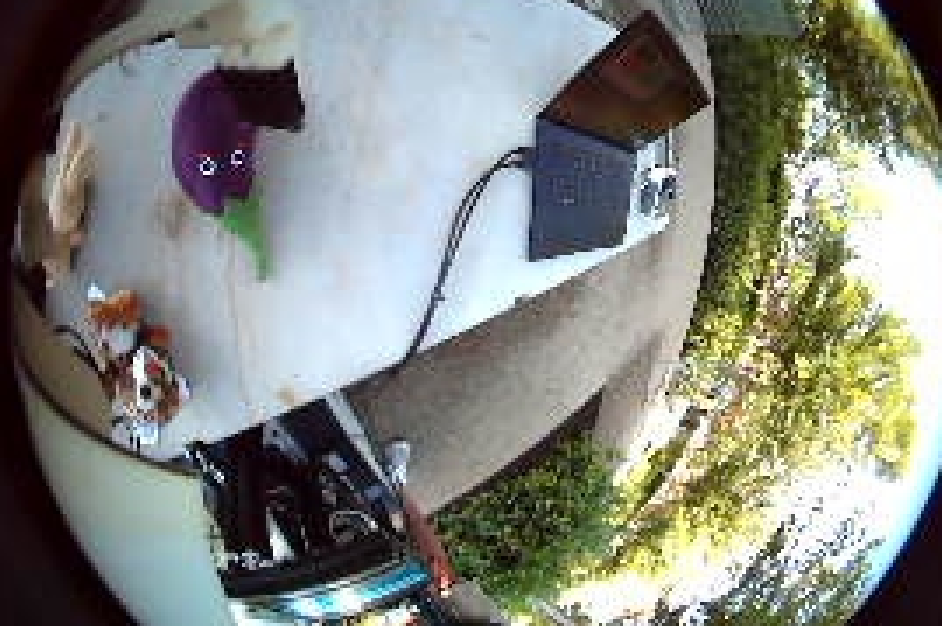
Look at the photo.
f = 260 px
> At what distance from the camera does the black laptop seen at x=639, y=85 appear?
~330 mm
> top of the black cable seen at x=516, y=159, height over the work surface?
~22 mm
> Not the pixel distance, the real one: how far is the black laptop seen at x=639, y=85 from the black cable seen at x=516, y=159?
~250 mm
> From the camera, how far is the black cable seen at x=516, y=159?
~389 mm
